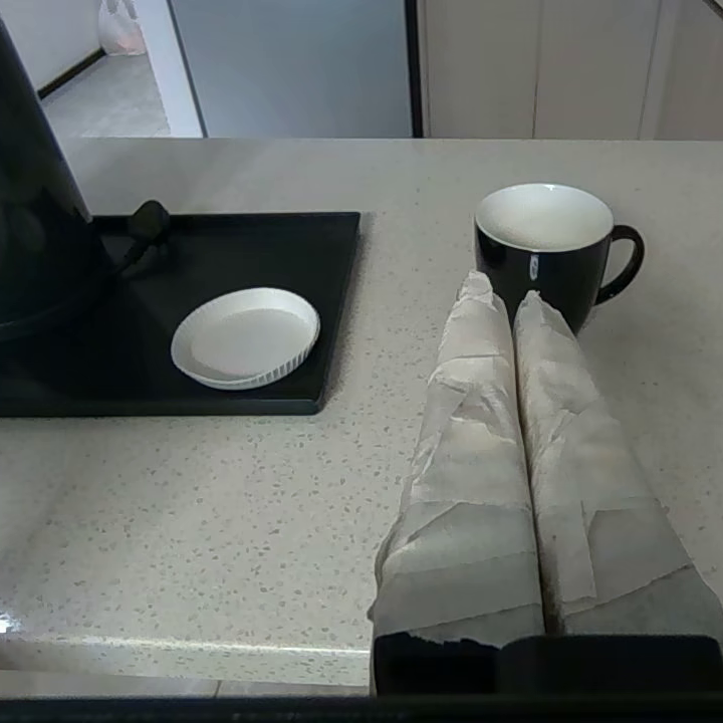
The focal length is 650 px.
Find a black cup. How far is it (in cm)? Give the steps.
Location: (547, 232)
Edges: (499, 190), (599, 302)
Span in pixels = √((599 - 499)² + (302 - 190)²) = 150 px
Real span ≈ 10.5 cm
Distance = focal length · real span / span in pixels = 650 · 10.5 / 150 = 45.5 cm
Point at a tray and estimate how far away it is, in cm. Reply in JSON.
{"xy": [87, 370], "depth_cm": 44.7}
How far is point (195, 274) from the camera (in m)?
0.532
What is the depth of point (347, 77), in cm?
159.2
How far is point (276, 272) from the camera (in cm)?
53.6
